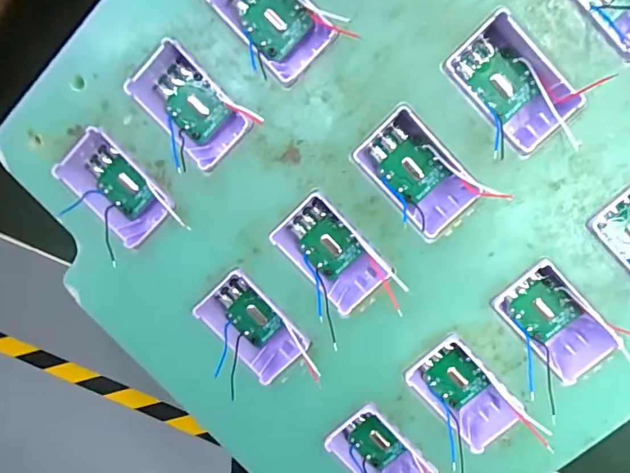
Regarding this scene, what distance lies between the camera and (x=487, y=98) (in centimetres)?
11.1

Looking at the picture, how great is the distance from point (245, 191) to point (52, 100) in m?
0.057

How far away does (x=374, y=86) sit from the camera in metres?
0.110

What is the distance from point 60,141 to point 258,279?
67mm

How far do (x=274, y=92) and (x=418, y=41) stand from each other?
0.039 metres

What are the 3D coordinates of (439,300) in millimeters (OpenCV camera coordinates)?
(34, 18, 116)

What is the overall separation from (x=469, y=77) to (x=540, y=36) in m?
0.019

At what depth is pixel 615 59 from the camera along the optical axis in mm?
99

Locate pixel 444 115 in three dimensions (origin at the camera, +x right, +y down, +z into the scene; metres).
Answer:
(0.033, -0.031, 0.108)

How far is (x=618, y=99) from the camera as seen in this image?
0.101 m

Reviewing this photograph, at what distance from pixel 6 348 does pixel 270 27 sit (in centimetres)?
128.3

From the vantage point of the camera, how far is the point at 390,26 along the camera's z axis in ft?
0.352

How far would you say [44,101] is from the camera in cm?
12.2

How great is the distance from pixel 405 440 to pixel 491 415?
2.8 cm

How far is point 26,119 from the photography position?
0.124 meters

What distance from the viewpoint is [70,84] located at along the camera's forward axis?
4.77 inches

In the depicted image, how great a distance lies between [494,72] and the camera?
0.112 m

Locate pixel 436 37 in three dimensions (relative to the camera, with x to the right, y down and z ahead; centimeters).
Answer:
(3.1, -5.0, 10.6)
